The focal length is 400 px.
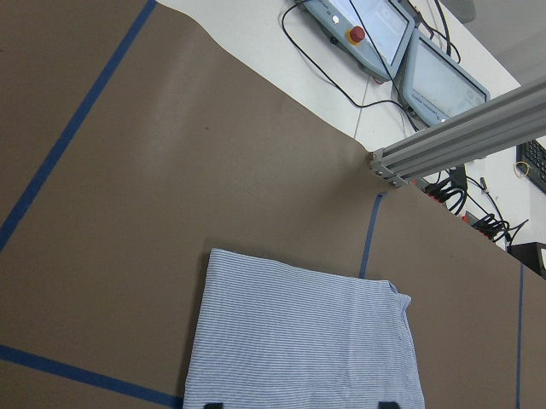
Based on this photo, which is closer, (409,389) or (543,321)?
(409,389)

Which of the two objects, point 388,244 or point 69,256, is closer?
point 69,256

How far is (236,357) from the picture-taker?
0.42 meters

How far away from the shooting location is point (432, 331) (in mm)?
603

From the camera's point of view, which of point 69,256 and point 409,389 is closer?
point 69,256

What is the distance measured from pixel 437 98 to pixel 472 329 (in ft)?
1.68

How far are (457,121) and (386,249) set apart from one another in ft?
0.67

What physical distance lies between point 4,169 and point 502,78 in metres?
1.29

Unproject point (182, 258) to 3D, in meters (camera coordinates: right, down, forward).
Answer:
(-0.096, 0.054, 0.416)

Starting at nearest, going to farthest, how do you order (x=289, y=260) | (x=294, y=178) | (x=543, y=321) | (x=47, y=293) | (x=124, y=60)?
(x=47, y=293) → (x=124, y=60) → (x=289, y=260) → (x=294, y=178) → (x=543, y=321)

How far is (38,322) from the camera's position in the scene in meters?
0.34

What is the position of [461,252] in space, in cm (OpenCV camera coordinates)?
(32.9, 8.0, 69.2)

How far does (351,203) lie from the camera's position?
571mm

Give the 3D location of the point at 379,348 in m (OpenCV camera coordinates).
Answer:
(0.142, 0.189, 0.532)

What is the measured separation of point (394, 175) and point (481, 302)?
29.7 cm

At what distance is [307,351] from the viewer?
47.1cm

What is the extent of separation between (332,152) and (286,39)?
28.0 cm

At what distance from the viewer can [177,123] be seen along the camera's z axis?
0.45 meters

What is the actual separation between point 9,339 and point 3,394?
42 mm

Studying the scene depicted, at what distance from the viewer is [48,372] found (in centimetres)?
33.0

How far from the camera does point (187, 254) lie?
0.42m

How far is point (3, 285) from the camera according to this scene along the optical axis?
327 mm

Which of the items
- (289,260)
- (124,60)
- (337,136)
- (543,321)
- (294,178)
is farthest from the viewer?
(543,321)
